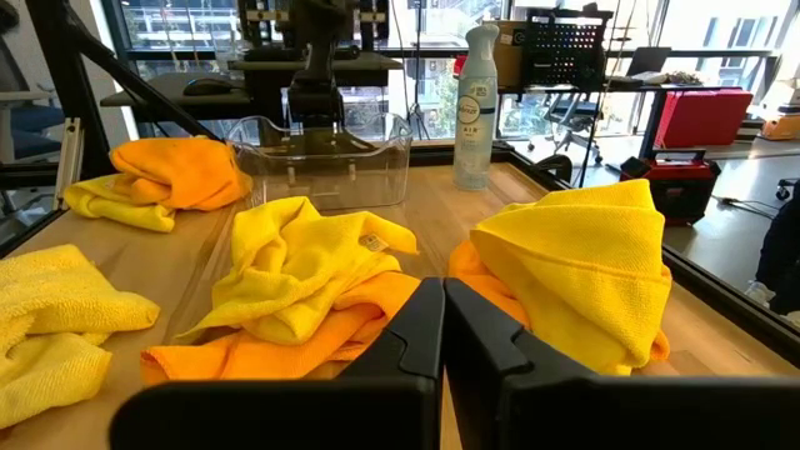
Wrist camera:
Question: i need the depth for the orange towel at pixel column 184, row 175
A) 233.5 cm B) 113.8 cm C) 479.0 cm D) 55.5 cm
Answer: D)

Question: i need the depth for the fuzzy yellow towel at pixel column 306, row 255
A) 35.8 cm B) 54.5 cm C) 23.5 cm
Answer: A)

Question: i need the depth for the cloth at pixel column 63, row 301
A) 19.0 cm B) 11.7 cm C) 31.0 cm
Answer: C)

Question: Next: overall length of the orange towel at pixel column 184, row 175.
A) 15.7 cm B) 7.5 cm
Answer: A)

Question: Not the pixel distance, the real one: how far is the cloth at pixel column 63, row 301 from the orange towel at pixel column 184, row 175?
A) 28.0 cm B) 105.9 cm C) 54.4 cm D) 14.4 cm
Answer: A)

